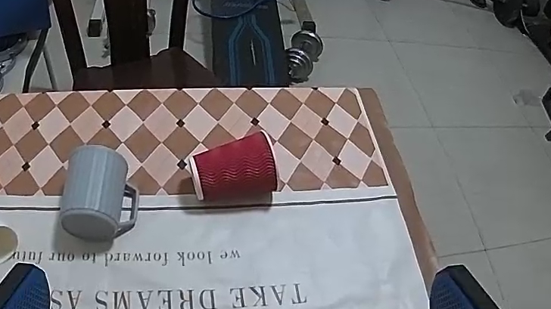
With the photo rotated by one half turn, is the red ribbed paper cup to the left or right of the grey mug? left
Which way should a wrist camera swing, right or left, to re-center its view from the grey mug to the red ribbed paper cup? right
